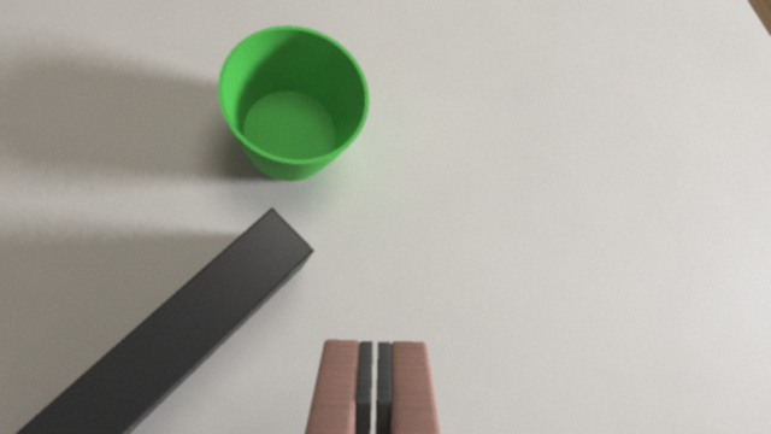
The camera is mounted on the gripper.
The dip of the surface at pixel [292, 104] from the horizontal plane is 0 deg.
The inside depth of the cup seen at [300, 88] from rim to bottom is 3.7 cm.
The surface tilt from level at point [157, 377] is 0 deg.
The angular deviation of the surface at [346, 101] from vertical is 9 deg.
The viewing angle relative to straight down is 19 deg.
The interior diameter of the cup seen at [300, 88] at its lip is 5.0 cm.
